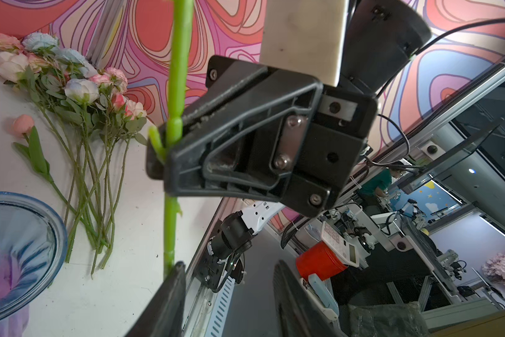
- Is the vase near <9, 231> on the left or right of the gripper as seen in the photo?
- left
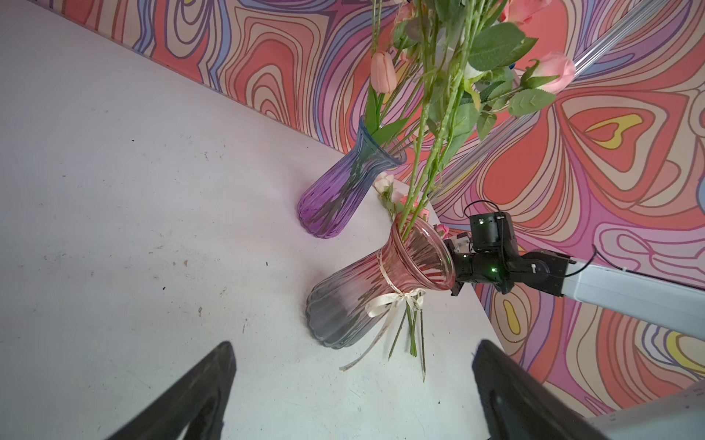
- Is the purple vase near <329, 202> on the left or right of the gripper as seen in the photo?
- left
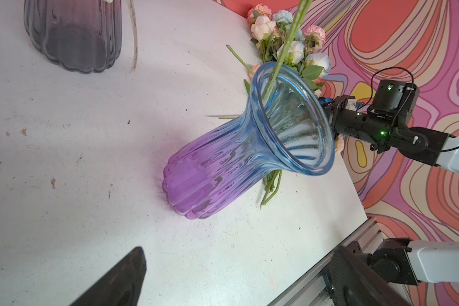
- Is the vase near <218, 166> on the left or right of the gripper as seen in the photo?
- left
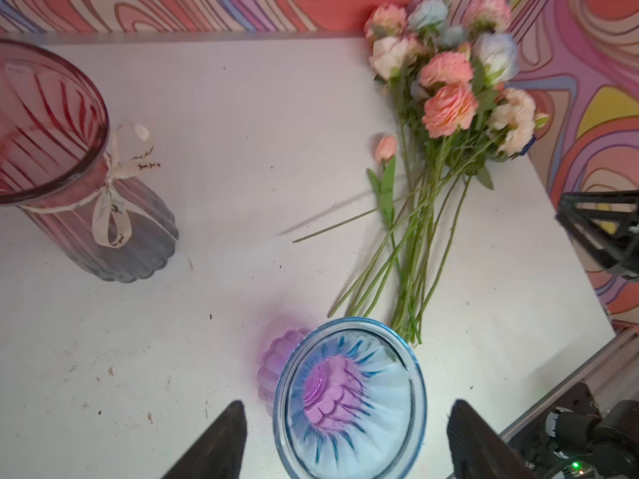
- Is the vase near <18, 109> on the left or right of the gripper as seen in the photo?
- left
